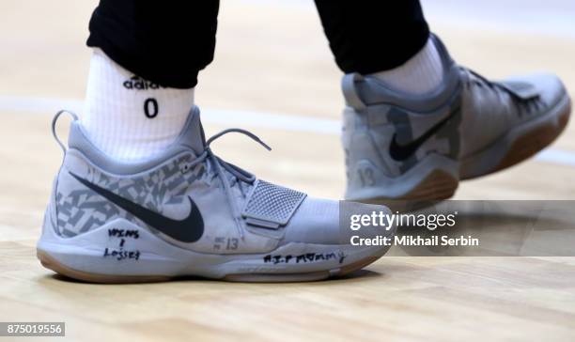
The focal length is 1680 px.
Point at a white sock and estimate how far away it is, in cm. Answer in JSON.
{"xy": [131, 111], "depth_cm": 152.5}
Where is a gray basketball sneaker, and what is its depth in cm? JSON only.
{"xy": [190, 221], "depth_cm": 152.0}
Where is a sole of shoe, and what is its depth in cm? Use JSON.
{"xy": [183, 261], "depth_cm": 152.0}
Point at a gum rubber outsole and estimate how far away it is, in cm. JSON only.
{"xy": [228, 277], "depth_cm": 152.9}
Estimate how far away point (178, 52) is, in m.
1.491
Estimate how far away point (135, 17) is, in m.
1.473
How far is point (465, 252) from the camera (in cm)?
166.7
